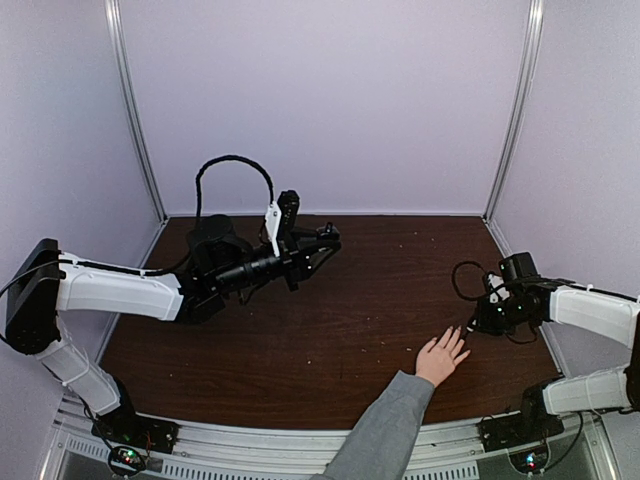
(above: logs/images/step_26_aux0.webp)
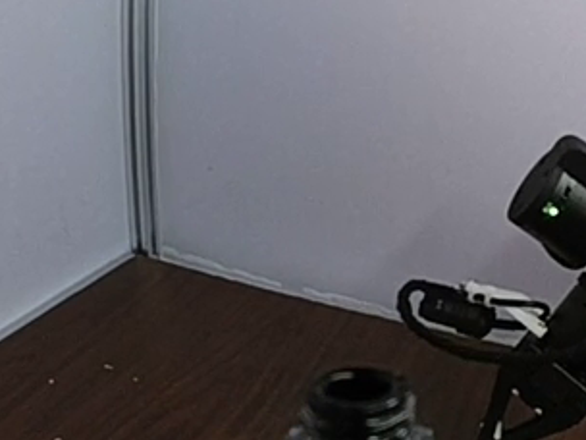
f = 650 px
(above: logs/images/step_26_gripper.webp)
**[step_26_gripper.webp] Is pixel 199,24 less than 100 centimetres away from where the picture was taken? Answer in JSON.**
{"value": true}

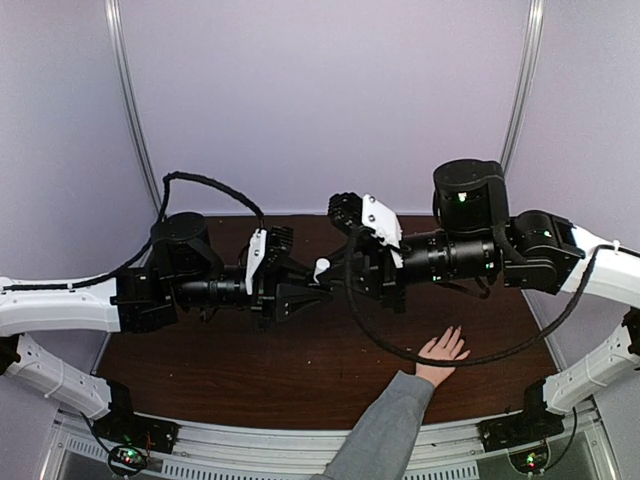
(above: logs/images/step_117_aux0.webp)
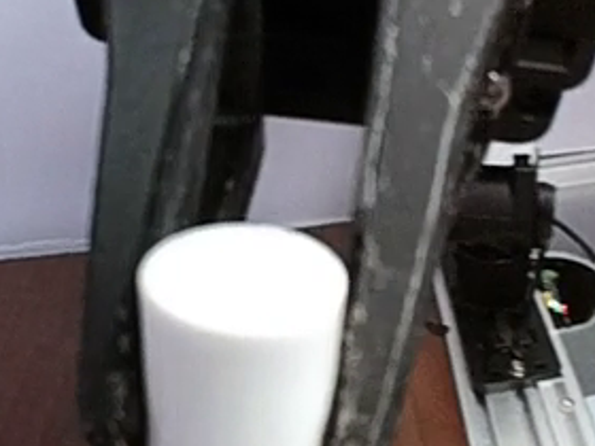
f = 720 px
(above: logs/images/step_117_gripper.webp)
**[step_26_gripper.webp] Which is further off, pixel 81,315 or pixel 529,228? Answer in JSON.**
{"value": "pixel 81,315"}

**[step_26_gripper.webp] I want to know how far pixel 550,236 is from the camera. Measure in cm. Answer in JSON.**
{"value_cm": 38.4}

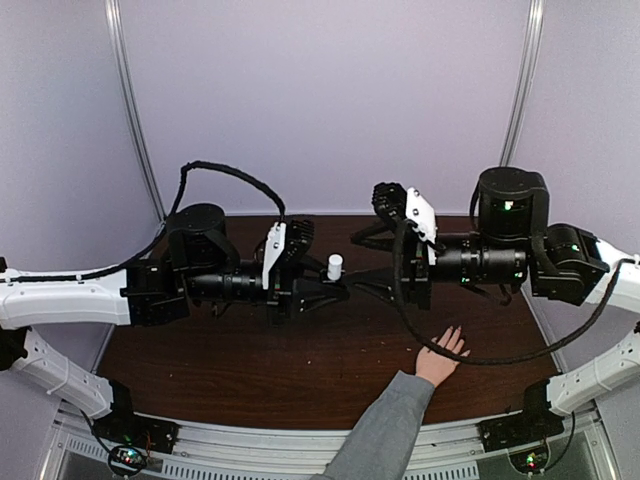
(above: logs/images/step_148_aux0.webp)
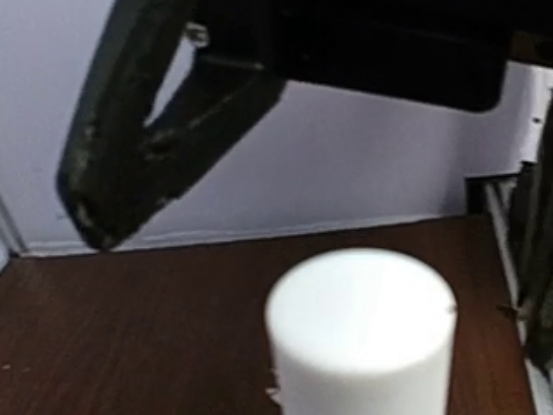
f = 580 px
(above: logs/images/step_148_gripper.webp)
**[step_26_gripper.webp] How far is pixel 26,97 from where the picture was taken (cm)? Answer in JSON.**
{"value_cm": 66.1}

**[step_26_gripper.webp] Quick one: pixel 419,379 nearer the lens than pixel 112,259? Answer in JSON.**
{"value": true}

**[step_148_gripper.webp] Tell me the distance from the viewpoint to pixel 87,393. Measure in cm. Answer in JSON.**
{"value_cm": 57.9}

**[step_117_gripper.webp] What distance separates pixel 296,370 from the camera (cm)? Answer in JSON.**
{"value_cm": 5.1}

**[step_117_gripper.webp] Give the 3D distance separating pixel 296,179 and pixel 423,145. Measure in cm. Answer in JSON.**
{"value_cm": 69.3}

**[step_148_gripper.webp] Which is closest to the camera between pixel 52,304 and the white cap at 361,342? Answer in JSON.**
{"value": "white cap at 361,342"}

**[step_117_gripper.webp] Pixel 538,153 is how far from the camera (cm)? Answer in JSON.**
{"value_cm": 74.2}

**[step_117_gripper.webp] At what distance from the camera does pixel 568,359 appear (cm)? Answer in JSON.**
{"value_cm": 52.0}

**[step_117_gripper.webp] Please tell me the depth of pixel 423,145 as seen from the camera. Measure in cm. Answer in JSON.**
{"value_cm": 6.0}

